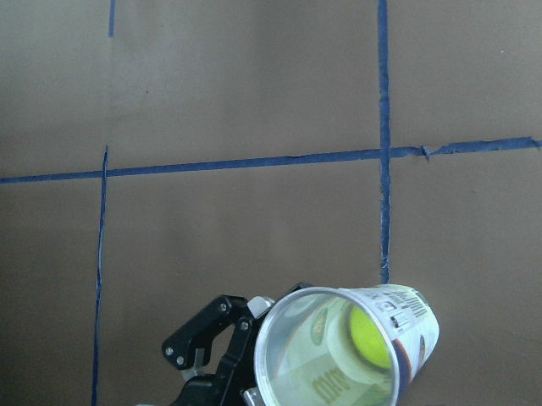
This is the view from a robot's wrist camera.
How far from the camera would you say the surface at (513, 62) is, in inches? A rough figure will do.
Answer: 14 inches
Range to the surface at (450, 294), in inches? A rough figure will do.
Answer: 14 inches
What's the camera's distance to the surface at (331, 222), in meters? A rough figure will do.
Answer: 0.42 meters
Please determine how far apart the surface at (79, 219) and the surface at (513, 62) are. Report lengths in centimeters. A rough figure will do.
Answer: 58 centimeters
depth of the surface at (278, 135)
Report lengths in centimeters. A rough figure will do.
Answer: 45 centimeters
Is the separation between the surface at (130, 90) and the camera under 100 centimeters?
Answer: Yes
